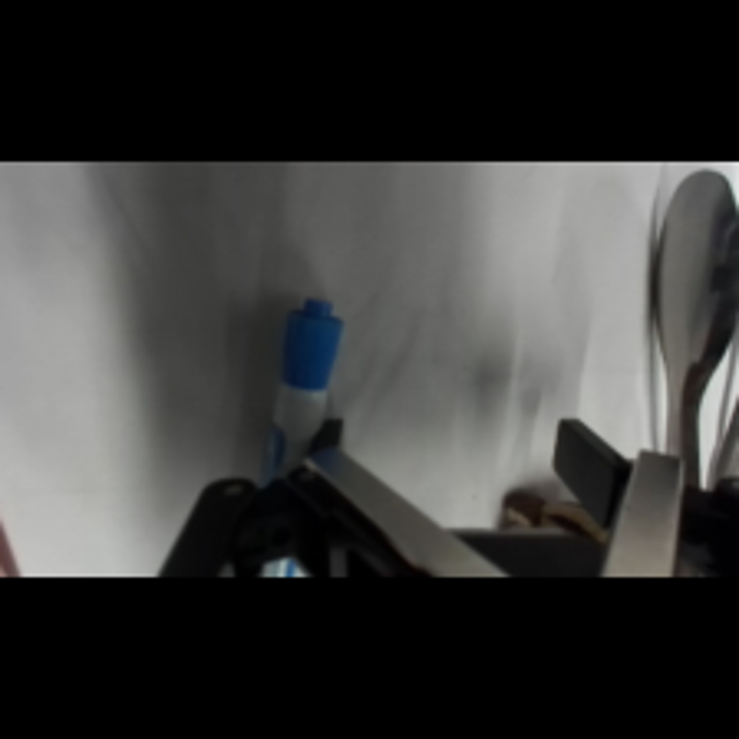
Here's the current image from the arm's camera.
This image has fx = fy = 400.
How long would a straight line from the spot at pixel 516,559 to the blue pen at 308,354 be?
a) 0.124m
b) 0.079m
b
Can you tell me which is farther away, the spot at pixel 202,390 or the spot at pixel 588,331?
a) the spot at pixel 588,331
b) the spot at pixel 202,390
a
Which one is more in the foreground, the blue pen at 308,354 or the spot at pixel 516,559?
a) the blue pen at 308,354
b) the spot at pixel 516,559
b
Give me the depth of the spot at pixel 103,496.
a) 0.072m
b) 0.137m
b
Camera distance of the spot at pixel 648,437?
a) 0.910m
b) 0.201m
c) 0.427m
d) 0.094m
b
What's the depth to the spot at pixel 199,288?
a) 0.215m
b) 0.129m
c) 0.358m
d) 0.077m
b
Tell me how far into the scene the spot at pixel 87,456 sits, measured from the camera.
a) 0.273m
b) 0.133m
b
